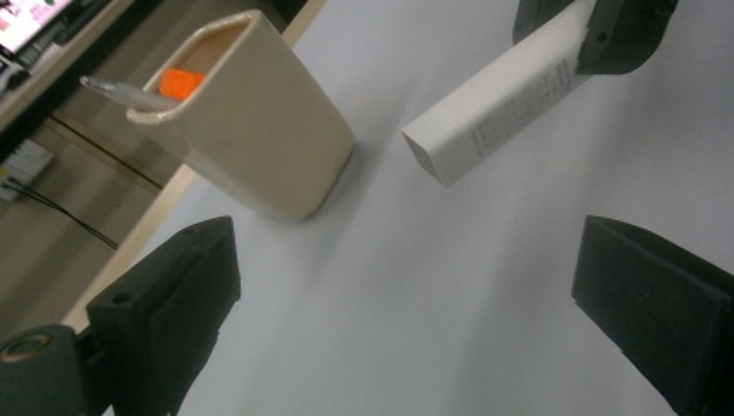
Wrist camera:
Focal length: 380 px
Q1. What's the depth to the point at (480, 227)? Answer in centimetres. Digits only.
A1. 18.8

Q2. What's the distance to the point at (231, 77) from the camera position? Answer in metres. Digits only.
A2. 0.185

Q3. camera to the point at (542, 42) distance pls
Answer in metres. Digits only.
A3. 0.121

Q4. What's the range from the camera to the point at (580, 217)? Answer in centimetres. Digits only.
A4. 16.6

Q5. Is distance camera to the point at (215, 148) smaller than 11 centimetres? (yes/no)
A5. no

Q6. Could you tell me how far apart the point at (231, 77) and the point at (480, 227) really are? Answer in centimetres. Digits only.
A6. 14.5

